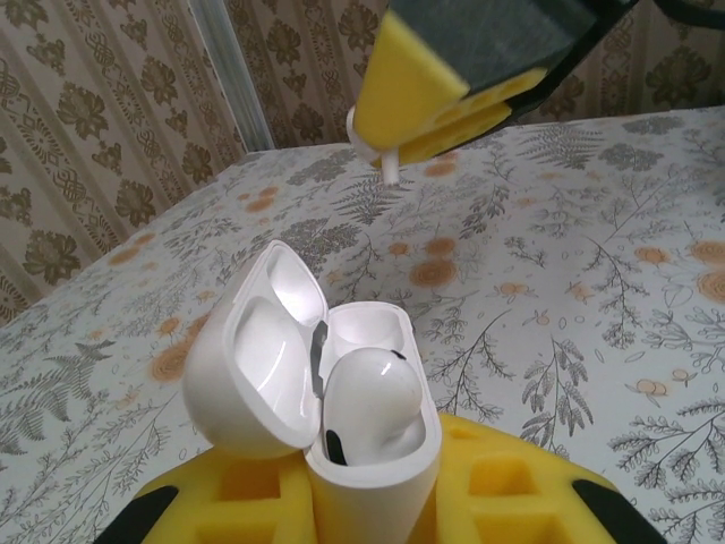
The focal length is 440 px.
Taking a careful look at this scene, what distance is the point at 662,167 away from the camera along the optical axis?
424 mm

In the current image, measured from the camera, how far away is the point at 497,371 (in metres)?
0.271

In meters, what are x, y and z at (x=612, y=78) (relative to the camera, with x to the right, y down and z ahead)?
(0.328, -0.259, 0.583)

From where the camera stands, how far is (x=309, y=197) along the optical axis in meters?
0.568

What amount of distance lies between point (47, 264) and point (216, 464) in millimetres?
612

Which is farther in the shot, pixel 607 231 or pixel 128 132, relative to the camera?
pixel 128 132

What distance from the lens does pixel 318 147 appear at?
73.7 centimetres

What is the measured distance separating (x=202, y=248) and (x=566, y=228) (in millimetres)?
393

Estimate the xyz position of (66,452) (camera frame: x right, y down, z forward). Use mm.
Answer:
(-205, 123, 299)

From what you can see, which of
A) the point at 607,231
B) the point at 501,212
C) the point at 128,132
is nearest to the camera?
the point at 607,231

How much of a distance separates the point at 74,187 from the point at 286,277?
612 millimetres

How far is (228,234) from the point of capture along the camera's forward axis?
0.536 meters

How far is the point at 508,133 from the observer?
0.590 meters

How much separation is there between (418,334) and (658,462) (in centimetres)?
15.5

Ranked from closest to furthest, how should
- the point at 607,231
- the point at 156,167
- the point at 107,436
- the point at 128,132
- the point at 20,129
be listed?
the point at 107,436
the point at 607,231
the point at 20,129
the point at 128,132
the point at 156,167

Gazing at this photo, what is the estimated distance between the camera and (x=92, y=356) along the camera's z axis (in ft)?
1.273

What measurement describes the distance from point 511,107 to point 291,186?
0.475 m

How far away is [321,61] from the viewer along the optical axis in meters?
0.731

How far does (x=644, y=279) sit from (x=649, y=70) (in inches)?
15.98

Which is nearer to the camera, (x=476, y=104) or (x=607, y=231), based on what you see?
(x=476, y=104)

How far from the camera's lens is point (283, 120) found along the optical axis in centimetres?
83.0

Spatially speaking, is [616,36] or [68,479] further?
[616,36]

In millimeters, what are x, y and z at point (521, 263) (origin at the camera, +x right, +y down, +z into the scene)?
(124, -7, 353)
